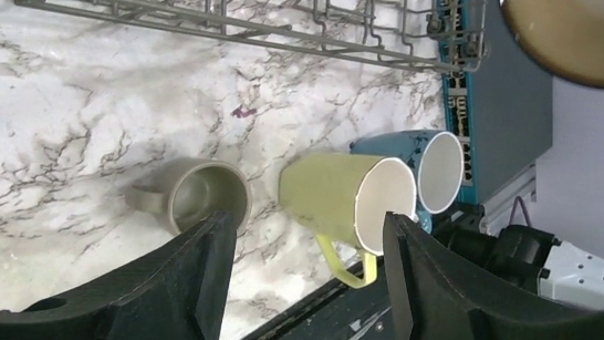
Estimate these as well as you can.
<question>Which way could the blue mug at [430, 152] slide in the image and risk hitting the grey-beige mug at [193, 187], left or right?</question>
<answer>Left.</answer>
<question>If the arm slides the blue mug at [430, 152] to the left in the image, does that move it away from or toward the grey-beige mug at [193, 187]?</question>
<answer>Toward.</answer>
